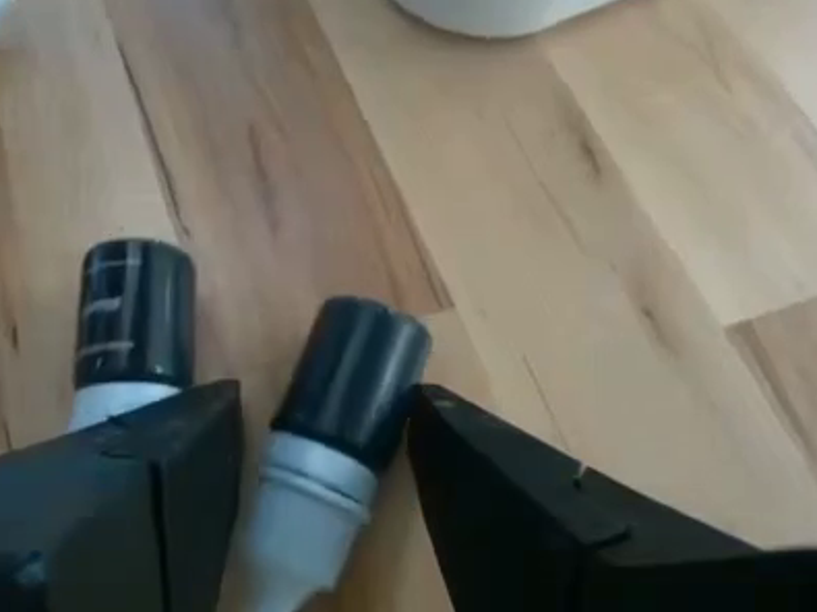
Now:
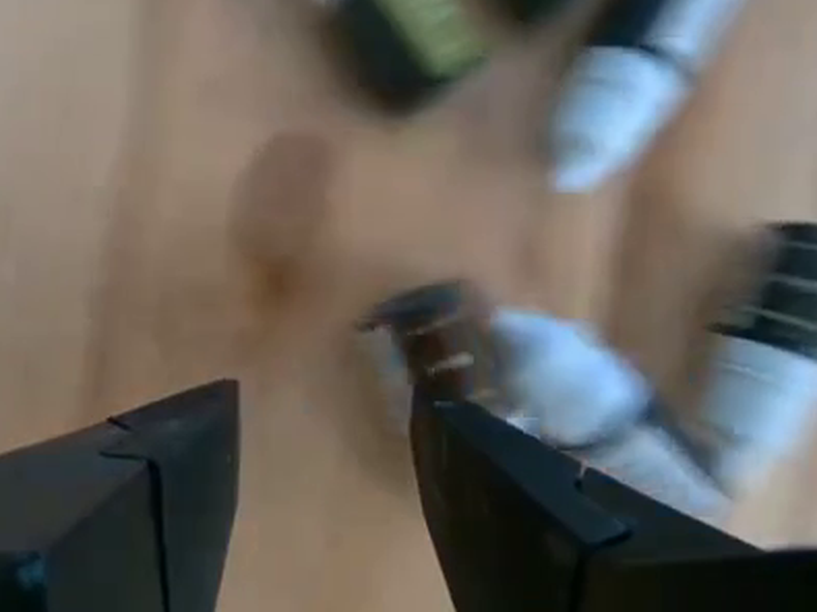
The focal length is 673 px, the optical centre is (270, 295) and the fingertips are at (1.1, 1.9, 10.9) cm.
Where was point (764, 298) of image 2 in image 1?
[85, 337]
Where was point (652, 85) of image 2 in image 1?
out of view
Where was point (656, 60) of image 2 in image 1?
out of view
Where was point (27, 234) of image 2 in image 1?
out of view
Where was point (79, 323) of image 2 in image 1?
out of view
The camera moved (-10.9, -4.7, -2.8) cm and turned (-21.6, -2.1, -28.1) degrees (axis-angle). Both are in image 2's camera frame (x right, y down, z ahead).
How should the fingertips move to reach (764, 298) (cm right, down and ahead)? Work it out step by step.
Match in image 1: (85, 337)
Lens distortion: small
Corrected for the turn = (85, 337) rotated by (21.6, 2.1, 28.1) degrees = (164, -8)
Disparity in x = 164 - 764 = -600 px
Pixels from centre = 164 - 270 = -106 px
Depth = (focal length · move right - pixels from centre · move ahead) / disparity = (673 · (-10.9) - (-106) · (-2.8)) / (-600) = (-7335.7 - 296.8) / (-600) = -7632.5 / (-600) = 12.7 cm
Right of the camera = (x - centre x) · depth / focal length = (764 - 270) · 12.7 / 673 = 9.3 cm
Down from the camera = (y - centre y) · depth / focal length = (298 - 295) · 12.7 / 673 = 0.1 cm
Offset = (right, down, depth) - fingertips = (9.3, 0.1, 12.7) - (1.1, 1.9, 10.9) = (8.2, -1.8, 1.8) cm
Between the fingers? no
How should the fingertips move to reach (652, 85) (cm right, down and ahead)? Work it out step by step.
Match in image 1: out of view, so can't triangulate
Estimated depth ≈ 12.2 cm
Right of the camera = (x - centre x) · depth / focal length = (652 - 270) · 12.2 / 673 = 6.9 cm
Down from the camera = (y - centre y) · depth / focal length = (85 - 295) · 12.2 / 673 = -3.8 cm
Offset = (right, down, depth) - fingertips = (6.9, -3.8, 12.2) - (1.1, 1.9, 10.9) = (5.8, -5.7, 1.3) cm
Between the fingers? no
